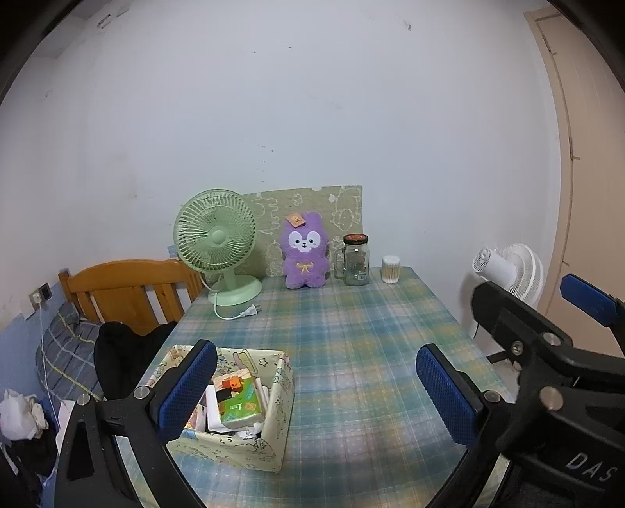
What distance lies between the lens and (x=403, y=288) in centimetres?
66.2

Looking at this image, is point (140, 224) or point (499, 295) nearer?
point (499, 295)

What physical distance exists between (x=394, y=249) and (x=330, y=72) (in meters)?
0.626

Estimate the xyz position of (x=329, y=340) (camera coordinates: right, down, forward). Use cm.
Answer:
(2.9, 14.1, 48.8)

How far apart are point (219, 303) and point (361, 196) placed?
536 millimetres

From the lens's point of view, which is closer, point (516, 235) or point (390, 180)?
point (390, 180)

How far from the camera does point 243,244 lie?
583 mm

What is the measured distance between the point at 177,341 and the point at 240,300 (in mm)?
219

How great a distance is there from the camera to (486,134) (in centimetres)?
61.4

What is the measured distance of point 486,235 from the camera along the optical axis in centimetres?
77.4

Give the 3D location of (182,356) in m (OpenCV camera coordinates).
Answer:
(-0.222, 0.139, 0.342)

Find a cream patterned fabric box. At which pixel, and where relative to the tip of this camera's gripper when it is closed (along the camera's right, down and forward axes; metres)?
[250, 414], offset (-0.076, 0.132, 0.111)

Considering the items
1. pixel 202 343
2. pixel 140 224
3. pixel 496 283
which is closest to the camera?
pixel 202 343

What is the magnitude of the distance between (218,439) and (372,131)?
80.1cm

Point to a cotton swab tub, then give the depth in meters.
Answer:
[391,269], 0.680 meters

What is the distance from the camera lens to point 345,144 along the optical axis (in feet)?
2.124

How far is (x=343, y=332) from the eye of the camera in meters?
0.508

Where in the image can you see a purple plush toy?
(305, 252)

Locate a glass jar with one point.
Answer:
(356, 260)

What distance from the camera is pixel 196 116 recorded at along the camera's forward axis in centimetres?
57.5

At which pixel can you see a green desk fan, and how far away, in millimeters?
(219, 246), 540 millimeters

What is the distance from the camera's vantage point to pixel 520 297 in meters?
0.556

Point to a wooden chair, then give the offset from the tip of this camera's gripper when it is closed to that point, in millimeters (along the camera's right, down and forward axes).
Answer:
[125, 289], offset (-793, 34, 644)
